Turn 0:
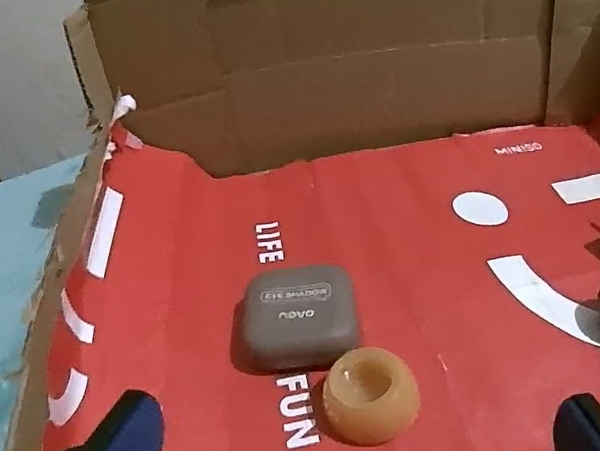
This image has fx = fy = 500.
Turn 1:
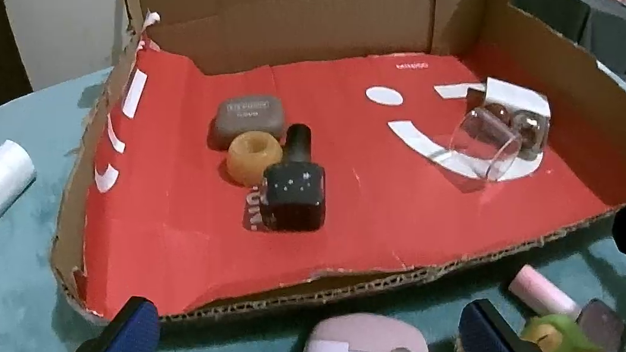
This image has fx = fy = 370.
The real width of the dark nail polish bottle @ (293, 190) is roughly 3 cm.
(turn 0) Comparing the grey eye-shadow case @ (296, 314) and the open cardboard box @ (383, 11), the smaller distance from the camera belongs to the grey eye-shadow case.
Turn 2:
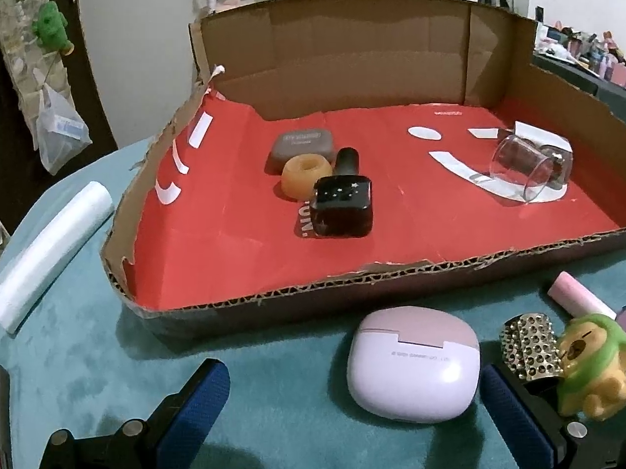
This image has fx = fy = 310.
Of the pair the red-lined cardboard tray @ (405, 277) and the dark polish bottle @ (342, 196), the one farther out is the dark polish bottle.
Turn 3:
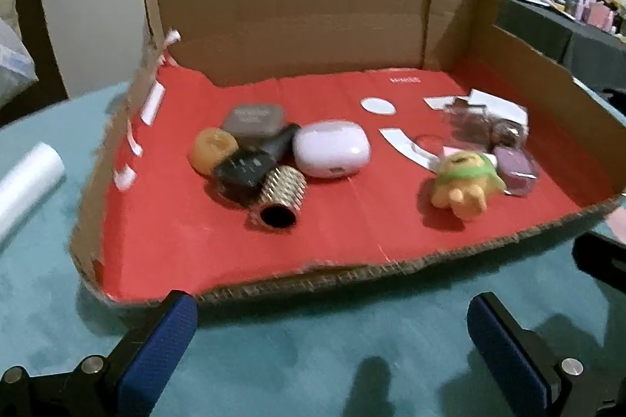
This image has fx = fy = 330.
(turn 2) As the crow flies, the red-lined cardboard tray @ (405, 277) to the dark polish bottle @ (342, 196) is 8 cm.
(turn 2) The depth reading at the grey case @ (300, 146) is 21 cm.
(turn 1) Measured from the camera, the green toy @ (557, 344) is 11 cm away.
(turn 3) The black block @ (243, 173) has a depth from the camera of 20 cm.
